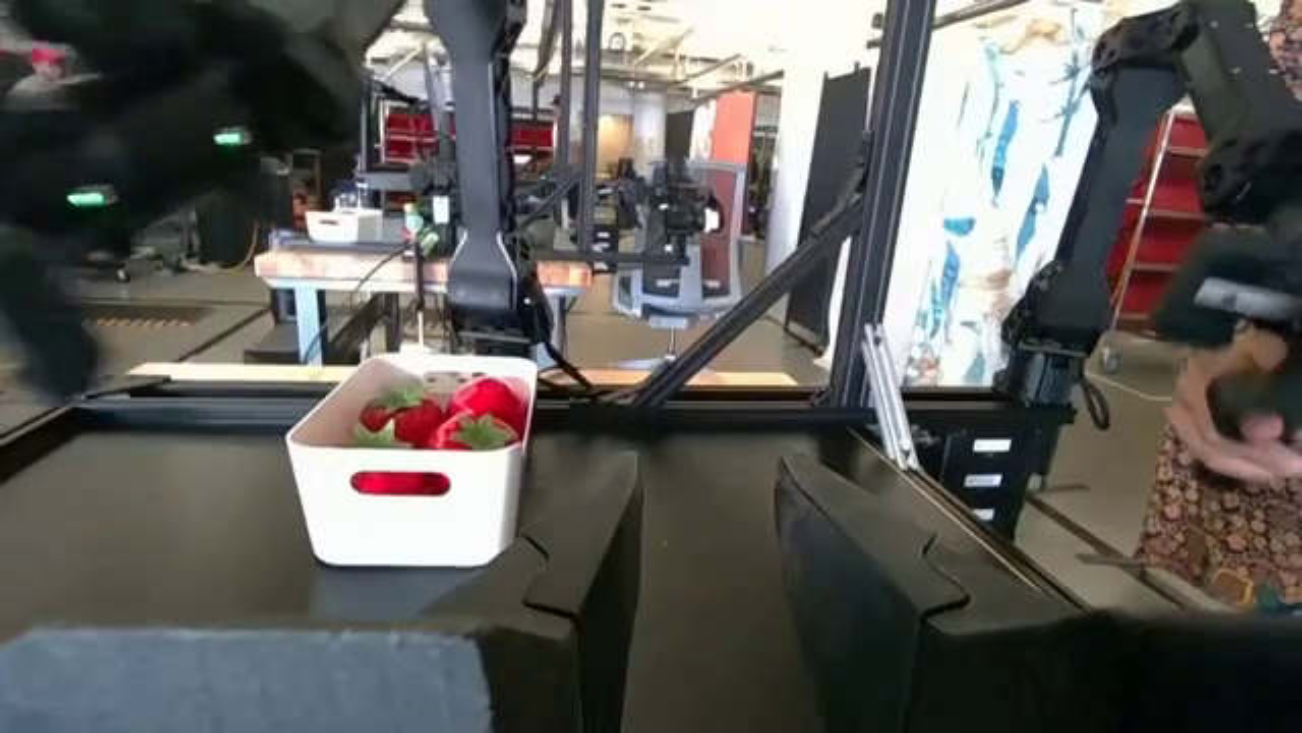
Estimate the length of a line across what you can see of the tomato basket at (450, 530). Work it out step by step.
Physical size ≈ 13.0 cm
Edge pixels: (291, 459), (523, 459)
Apparent size = 523 - 291 = 232 px
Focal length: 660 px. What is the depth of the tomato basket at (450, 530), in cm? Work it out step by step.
Distance = focal length × physical size / apparent size = 660 × 13.0 / 232 = 37.0 cm
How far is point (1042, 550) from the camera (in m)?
2.108
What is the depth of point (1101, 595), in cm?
189.1
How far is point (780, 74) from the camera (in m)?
4.006
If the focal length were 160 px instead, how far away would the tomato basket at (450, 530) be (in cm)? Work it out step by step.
Distance = focal length × physical size / apparent size = 160 × 13.0 / 232 = 9.0 cm
